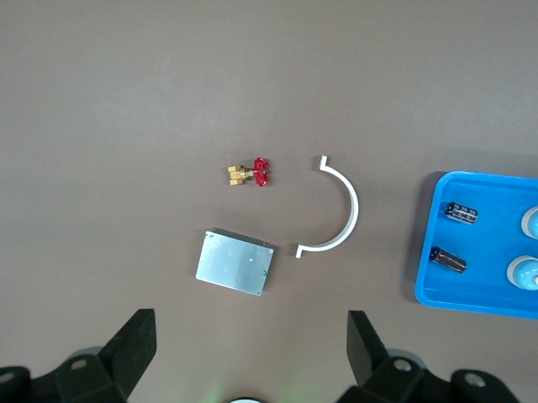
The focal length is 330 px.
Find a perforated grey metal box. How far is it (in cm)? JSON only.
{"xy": [234, 259], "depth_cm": 61.3}
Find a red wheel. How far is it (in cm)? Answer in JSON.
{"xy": [261, 170], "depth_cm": 57.6}
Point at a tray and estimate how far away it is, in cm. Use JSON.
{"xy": [490, 243], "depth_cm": 62.3}
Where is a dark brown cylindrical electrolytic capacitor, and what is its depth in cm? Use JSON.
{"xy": [440, 256], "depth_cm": 60.8}
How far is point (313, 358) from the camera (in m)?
0.685
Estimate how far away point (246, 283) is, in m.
0.621
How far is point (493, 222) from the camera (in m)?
0.616
